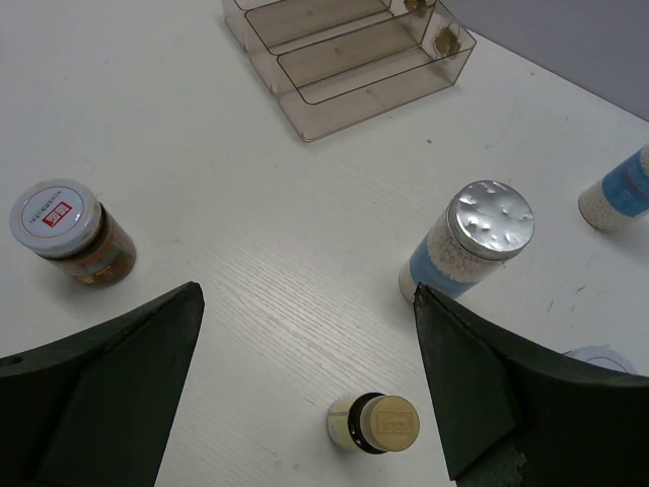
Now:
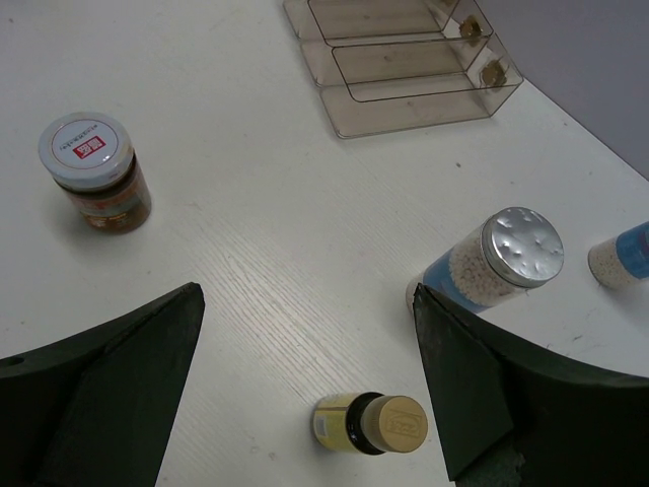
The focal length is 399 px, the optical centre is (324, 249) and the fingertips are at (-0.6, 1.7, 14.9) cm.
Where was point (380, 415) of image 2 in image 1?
[371, 418]
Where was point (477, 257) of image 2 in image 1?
[451, 237]
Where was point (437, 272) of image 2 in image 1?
[420, 258]
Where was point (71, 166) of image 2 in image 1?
[44, 236]
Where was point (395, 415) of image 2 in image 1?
[386, 416]
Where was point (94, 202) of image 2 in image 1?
[76, 263]
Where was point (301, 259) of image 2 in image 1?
[289, 270]
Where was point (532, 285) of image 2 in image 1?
[508, 256]
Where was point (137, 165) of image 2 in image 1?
[109, 219]
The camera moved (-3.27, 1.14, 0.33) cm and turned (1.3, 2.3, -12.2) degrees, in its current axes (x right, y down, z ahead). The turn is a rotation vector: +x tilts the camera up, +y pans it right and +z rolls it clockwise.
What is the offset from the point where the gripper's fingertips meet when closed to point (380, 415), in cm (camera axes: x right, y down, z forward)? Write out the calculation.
In image 1: (371, 418)
Lens distortion: small
Without the rotation = (371, 418) rotated by (-1.3, -2.3, 12.2) degrees = (317, 433)
Parallax in x = 317 − 380 = -63 px
Pixels from centre = 317 − 324 = -7 px
Depth = (focal length × move right − pixels from centre × move ahead) ÷ parallax = (399 × (-3.27) − (-7) × 0.33) ÷ (-63) = (-1304.73 − (-2.31)) ÷ (-63) = -1302.42 ÷ (-63) = 20.7 cm
Right of the camera = (x − centre x) × depth ÷ focal length = (380 − 324) × 20.7 ÷ 399 = 2.9 cm
Down from the camera = (y − centre y) × depth ÷ focal length = (415 − 249) × 20.7 ÷ 399 = 8.6 cm
Offset = (right, down, depth) − fingertips = (2.9, 8.6, 20.7) − (-0.6, 1.7, 14.9) = (3.5, 6.9, 5.8) cm
Between the fingers? no
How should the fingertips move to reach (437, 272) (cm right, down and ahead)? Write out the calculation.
In image 1: (420, 258)
Lens distortion: small
Without the rotation = (420, 258) rotated by (-1.3, -2.3, 12.2) degrees = (398, 285)
Parallax in x = 398 − 437 = -39 px
Pixels from centre = 398 − 324 = 74 px
Depth = (focal length × move right − pixels from centre × move ahead) ÷ parallax = (399 × (-3.27) − 74 × 0.33) ÷ (-39) = (-1304.73 − 24.42) ÷ (-39) = -1329.15 ÷ (-39) = 34.1 cm
Right of the camera = (x − centre x) × depth ÷ focal length = (437 − 324) × 34.1 ÷ 399 = 9.7 cm
Down from the camera = (y − centre y) × depth ÷ focal length = (272 − 249) × 34.1 ÷ 399 = 2.0 cm
Offset = (right, down, depth) − fingertips = (9.7, 2.0, 34.1) − (-0.6, 1.7, 14.9) = (10.3, 0.3, 19.2) cm
Between the fingers? no
